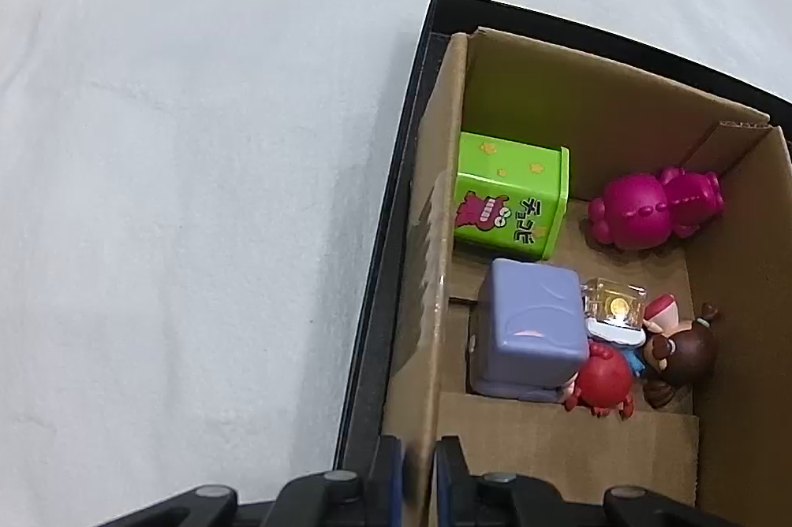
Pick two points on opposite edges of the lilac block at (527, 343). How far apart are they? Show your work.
True span ≈ 5.6 cm
Edges: (522, 400), (536, 264)
Span in the image = √((536 - 522)² + (400 - 264)²) = 137 px
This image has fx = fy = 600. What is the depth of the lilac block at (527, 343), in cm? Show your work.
Depth = focal length · true span / span in the image = 600 · 5.6 / 137 = 24.5 cm
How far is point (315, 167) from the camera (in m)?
0.306
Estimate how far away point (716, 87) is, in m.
0.345
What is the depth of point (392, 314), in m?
0.279
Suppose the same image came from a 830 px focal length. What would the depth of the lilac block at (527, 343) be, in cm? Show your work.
Depth = focal length · true span / span in the image = 830 · 5.6 / 137 = 33.9 cm
